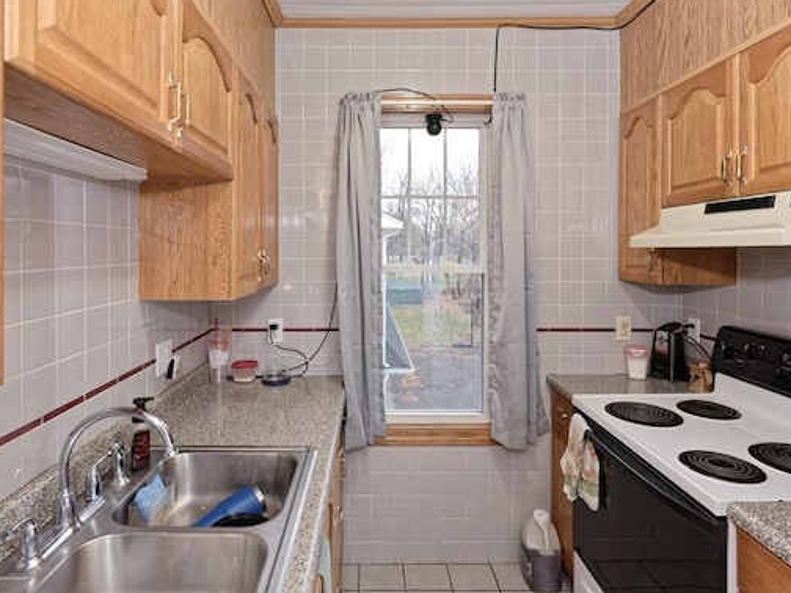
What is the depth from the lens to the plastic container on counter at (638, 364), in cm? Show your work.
Opposite edges: (637, 345), (637, 379)
True size across the view ≈ 15.9 cm
Size in the image = 379 − 345 = 34 px
Focal length ≈ 540 px
Distance from the camera = focal length × true size / size in the image = 540 × 15.9 / 34 = 252.5 cm
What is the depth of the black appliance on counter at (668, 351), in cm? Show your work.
Opposite edges: (669, 321), (669, 381)
True size across the view ≈ 26.7 cm
Size in the image = 381 − 321 = 60 px
Distance from the camera = focal length × true size / size in the image = 540 × 26.7 / 60 = 240.3 cm
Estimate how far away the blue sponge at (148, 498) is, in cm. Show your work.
Opposite edges: (165, 485), (137, 513)
True size across the view ≈ 9.8 cm
Size in the image = √((165 − 137)² + (513 − 485)²) = 40 px
Distance from the camera = focal length × true size / size in the image = 540 × 9.8 / 40 = 132.3 cm
